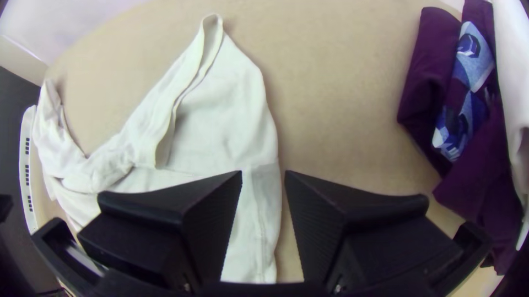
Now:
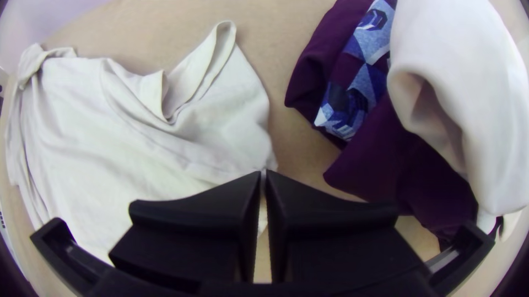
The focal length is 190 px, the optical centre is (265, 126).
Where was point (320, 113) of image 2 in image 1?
[438, 135]
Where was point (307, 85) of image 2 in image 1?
[423, 105]
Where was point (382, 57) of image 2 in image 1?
[482, 86]
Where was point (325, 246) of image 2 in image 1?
on the gripper
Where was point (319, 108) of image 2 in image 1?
[435, 130]
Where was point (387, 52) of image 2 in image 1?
[485, 82]
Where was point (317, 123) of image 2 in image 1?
[435, 144]
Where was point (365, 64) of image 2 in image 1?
[469, 91]
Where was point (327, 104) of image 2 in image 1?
[444, 127]
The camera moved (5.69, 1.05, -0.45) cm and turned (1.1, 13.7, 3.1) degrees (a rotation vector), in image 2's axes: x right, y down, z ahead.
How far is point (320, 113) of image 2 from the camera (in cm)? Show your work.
Same point in image 1: (438, 135)
Lens distortion: too large to triangulate
Depth ≈ 11.5 cm
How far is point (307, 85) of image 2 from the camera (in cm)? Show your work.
Same point in image 1: (423, 105)
Lens distortion: too large to triangulate
Depth ≈ 13.1 cm
